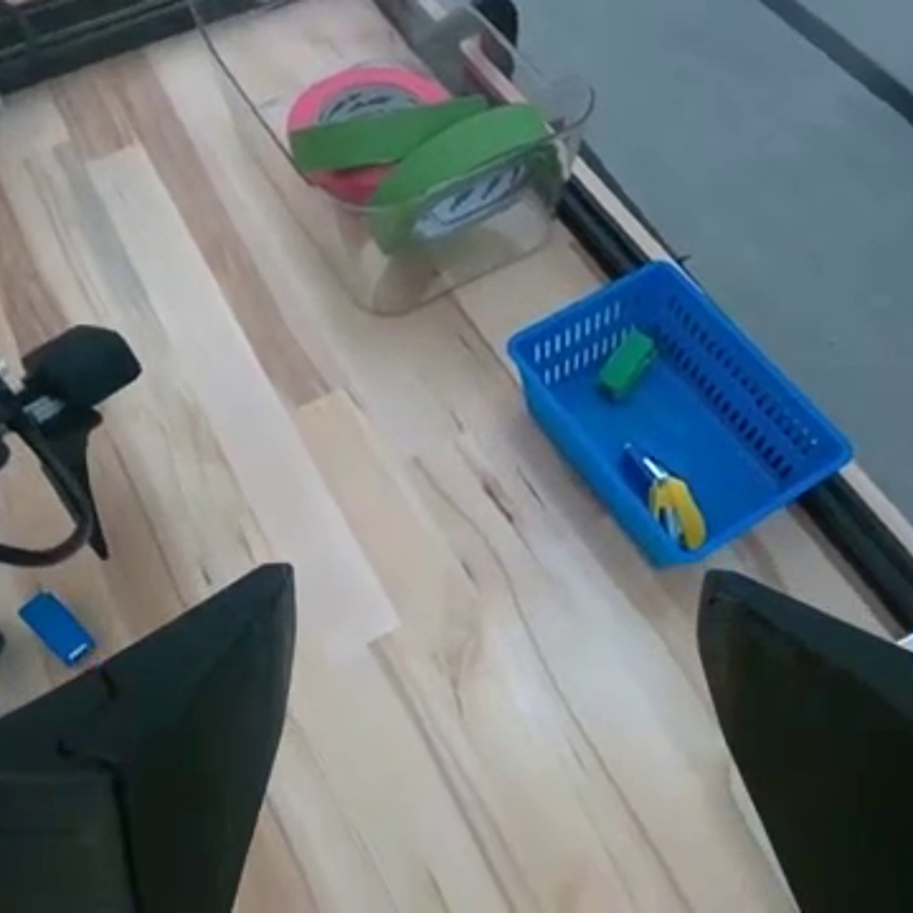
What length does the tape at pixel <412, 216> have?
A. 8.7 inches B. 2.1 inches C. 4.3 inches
C.

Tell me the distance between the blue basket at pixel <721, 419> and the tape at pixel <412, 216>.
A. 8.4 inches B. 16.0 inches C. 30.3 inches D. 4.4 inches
A.

